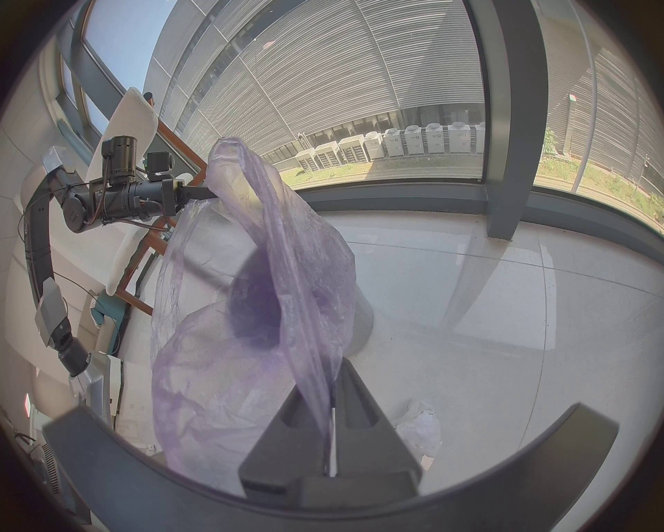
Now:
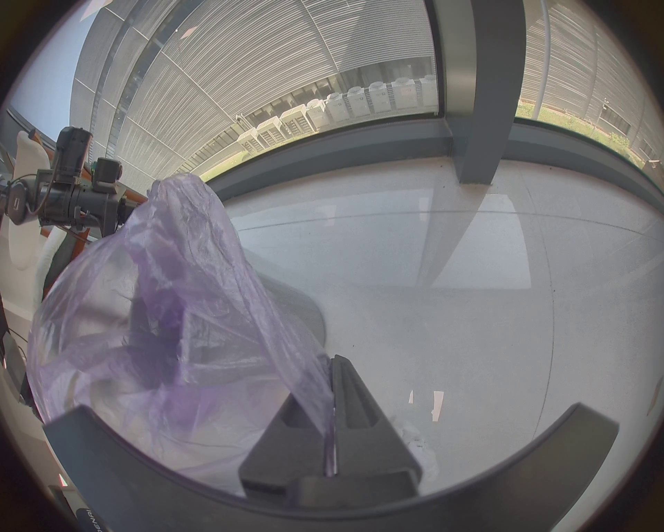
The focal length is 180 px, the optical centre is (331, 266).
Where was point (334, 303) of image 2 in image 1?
[384, 306]
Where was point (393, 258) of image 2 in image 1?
[431, 281]
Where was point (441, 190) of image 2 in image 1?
[473, 239]
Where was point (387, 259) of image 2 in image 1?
[427, 281]
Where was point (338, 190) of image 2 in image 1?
[398, 226]
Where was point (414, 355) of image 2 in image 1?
[436, 351]
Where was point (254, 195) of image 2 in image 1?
[326, 215]
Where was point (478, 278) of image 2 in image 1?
[489, 305]
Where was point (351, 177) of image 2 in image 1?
[409, 218]
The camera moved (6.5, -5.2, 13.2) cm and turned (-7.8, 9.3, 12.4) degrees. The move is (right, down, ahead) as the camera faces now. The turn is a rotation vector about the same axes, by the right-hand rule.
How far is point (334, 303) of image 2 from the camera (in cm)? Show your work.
In image 1: (384, 306)
Lens distortion: small
With the camera's turn undone = (384, 306) rotated by (7.8, -9.3, -12.4) degrees = (357, 272)
Disparity in y = 272 - 303 = -31 px
Pixels from centre = 272 - 266 = 6 px
Depth = (focal length * move down - pixels from centre * move ahead) / disparity = (180 * (-5.2) - 6 * 13.2) / (-31) = (-936 - 79.2) / (-31) = -1015.2 / (-31) = 32.7 cm
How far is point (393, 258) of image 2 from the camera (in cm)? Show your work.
In image 1: (431, 281)
Lens distortion: too large to triangulate
Depth ~ 30.2 cm
